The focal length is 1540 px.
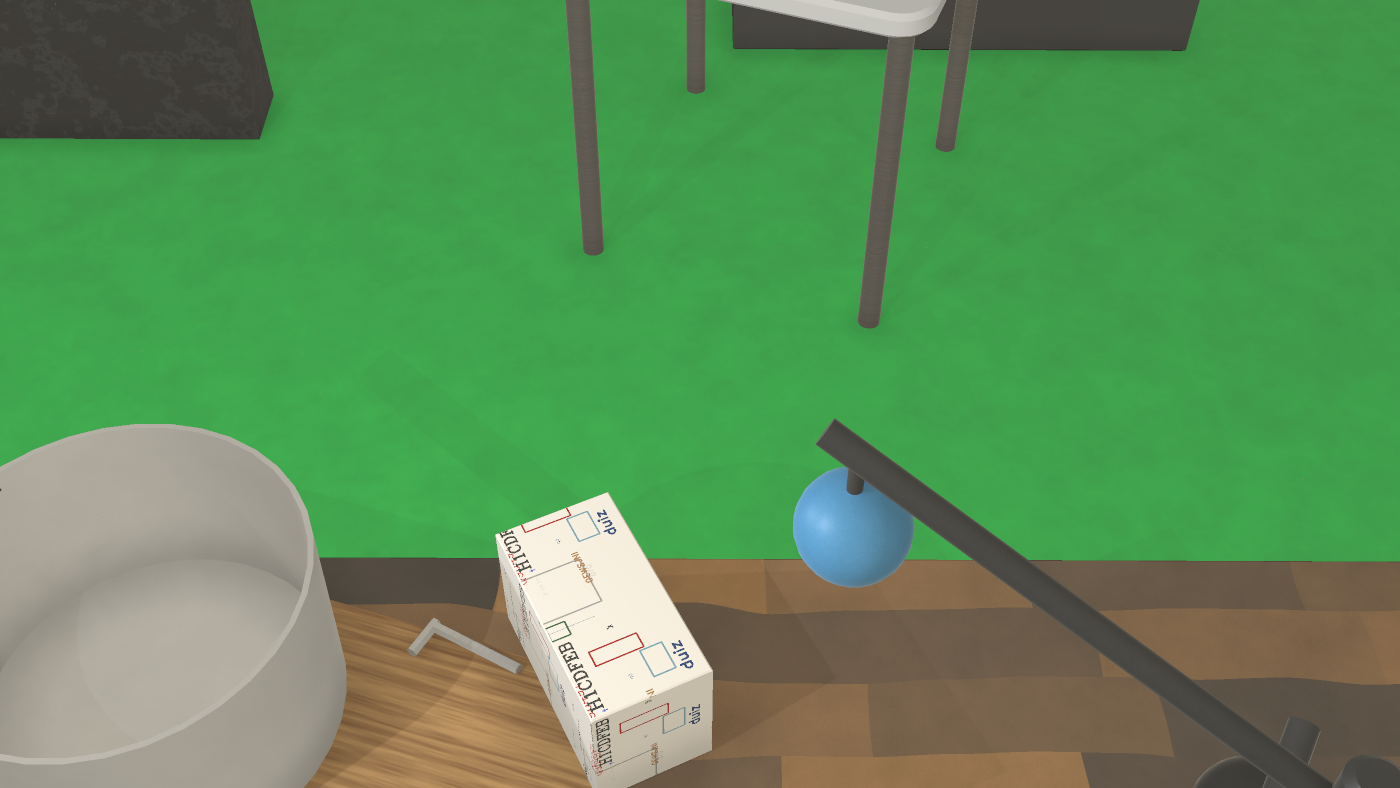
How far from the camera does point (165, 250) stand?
2035 mm

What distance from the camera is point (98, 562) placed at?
0.86 m

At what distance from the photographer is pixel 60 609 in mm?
862

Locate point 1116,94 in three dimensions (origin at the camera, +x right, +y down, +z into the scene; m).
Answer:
(0.616, -0.443, 2.273)

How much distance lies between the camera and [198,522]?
2.828ft

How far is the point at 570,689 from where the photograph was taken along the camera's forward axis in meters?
0.75

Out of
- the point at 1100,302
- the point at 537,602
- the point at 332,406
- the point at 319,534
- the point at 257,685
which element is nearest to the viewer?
the point at 257,685

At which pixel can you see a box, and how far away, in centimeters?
[606, 643], 76.1 centimeters

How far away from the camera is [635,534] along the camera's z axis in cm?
171.7

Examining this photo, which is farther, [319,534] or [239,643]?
[319,534]

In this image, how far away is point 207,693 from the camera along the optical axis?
82.6 cm

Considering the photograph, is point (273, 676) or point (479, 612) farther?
point (479, 612)

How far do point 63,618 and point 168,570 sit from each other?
0.06 m

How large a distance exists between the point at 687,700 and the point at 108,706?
0.32 meters

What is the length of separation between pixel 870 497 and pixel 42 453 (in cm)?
60.3

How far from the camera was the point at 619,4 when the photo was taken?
95.65 inches

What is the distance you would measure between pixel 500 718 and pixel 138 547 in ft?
0.77

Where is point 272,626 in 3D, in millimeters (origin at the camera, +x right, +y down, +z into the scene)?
(-238, 129, 855)
